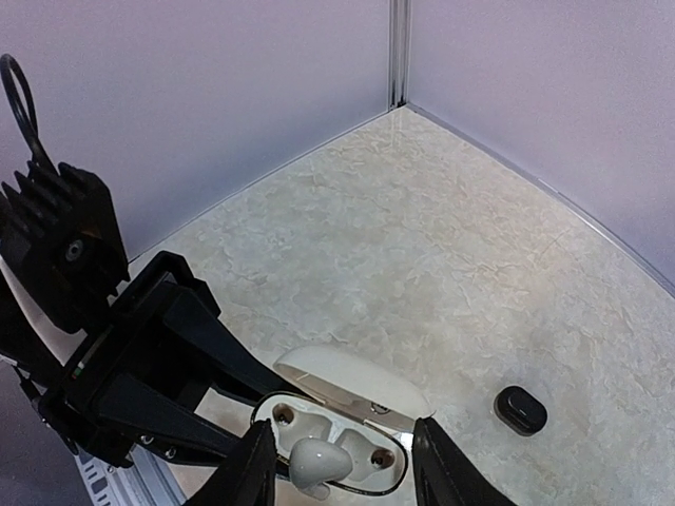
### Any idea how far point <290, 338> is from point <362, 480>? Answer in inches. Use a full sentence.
distance from point <290, 338> to point <362, 480> is roughly 13.6 in

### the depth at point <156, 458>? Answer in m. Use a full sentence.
From the lens, point <156, 458> is about 0.342 m away.

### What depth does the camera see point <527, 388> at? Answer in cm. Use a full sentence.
From where the picture was taken, point <527, 388> is about 37.0 cm away.

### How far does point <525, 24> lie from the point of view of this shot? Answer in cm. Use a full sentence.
Point <525, 24> lies at roughly 43.7 cm from the camera.

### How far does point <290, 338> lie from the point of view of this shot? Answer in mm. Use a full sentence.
The depth of point <290, 338> is 434 mm.

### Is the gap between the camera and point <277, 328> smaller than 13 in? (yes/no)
no

